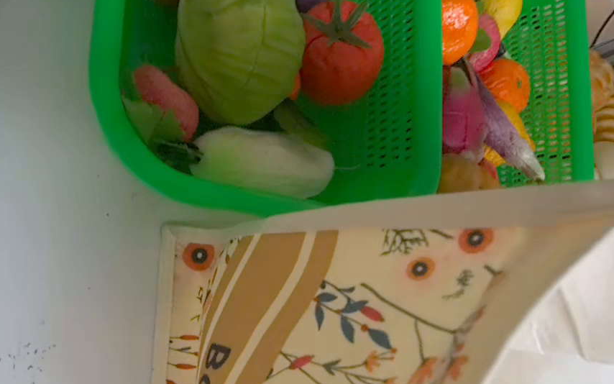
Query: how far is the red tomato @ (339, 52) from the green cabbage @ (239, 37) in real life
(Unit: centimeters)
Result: 10.6 cm.
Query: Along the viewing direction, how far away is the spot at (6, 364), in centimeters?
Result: 27.0 cm.
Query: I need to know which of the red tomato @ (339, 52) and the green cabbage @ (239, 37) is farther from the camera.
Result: The red tomato.
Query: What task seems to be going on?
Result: It looks like produce is being moved between a basket and a fabric bag.
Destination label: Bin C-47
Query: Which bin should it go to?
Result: It should go to bin C-47.
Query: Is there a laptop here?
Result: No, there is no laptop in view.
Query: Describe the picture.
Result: Green baskets of colorful fruits and vegetables sit on a pale surface beside a cream fabric item with a floral pattern.
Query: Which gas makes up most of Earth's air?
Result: Nitrogen
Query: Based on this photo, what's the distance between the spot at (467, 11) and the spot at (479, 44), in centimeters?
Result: 7.6 cm.
